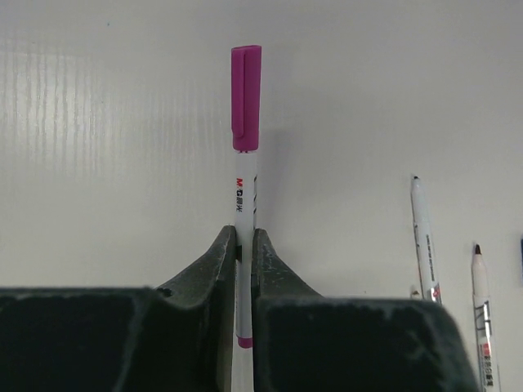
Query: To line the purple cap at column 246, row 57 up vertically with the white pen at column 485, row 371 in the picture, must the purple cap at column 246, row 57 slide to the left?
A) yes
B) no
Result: B
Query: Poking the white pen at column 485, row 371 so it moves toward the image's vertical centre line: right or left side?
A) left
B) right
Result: B
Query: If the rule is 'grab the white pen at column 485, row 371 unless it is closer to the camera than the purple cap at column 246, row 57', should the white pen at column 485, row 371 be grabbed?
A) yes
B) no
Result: B
